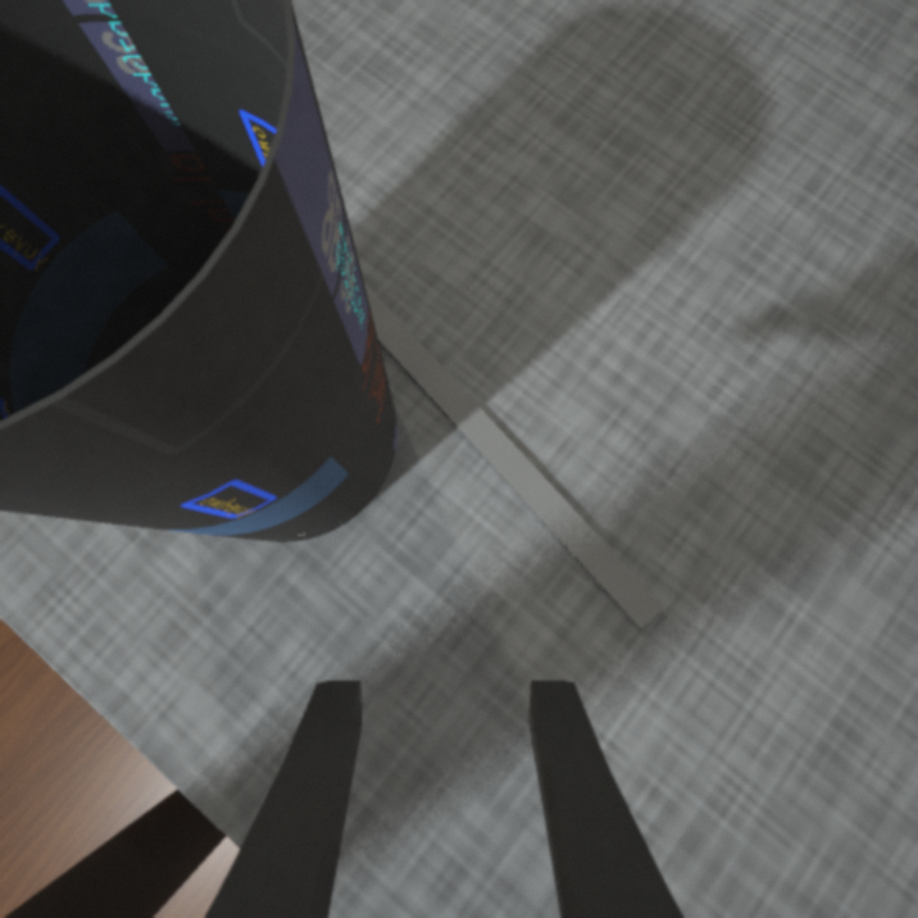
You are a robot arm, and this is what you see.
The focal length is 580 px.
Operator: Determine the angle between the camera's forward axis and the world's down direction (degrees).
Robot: 12
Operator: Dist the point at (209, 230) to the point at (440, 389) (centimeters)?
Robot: 12
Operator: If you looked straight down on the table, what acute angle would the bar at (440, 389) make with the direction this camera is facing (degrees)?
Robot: 42
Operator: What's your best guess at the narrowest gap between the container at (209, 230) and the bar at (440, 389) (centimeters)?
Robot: 1
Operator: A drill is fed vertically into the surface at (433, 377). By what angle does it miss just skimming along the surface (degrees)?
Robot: 90
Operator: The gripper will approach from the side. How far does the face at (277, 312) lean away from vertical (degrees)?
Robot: 1
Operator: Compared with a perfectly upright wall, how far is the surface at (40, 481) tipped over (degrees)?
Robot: 1
